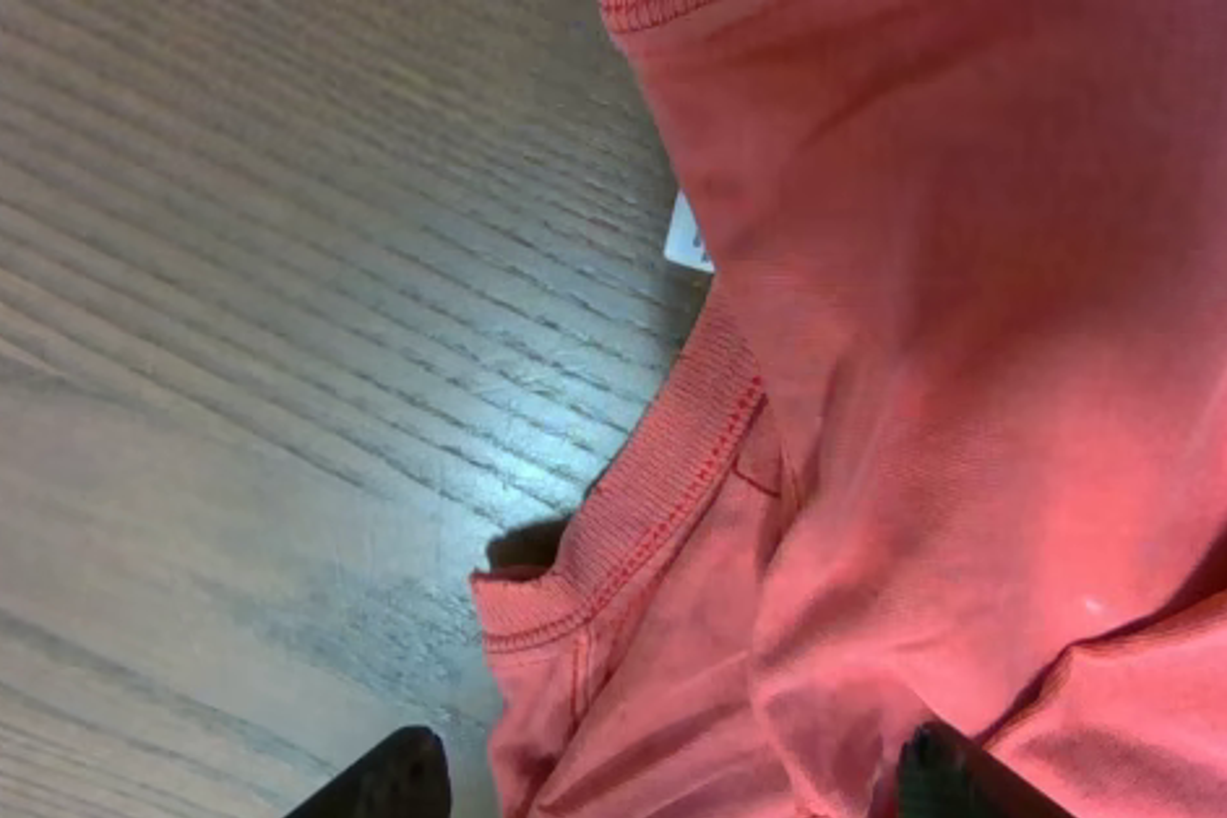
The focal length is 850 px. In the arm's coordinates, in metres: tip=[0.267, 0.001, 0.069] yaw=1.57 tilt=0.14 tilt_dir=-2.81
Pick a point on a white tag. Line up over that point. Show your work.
White tag: pixel (683, 243)
Spot straight below the gripper: (689, 516)
Error right in the image ~ -0.002 m
Error up in the image ~ 0.052 m
Image right, in the arm's axes = (cos(yaw), sin(yaw)) = (cos(1.57), sin(1.57)) = (0.001, 1.000)
Image up, in the arm's axes = (-sin(yaw), cos(yaw)) = (-1.000, 0.001)
Move = error right * image right + error up * image up = -0.002 * (0.001, 1.000) + 0.052 * (-1.000, 0.001) = (-0.052, -0.002) m
Goal = tip + move = (0.267, 0.001) + (-0.052, -0.002) = (0.215, -0.001) m
Length of the move = sqrt((-0.052)**2 + (-0.002)**2) = 0.052 m
Lined up before the move (within 0.02 m)? 0.052 >= 0.02, so no
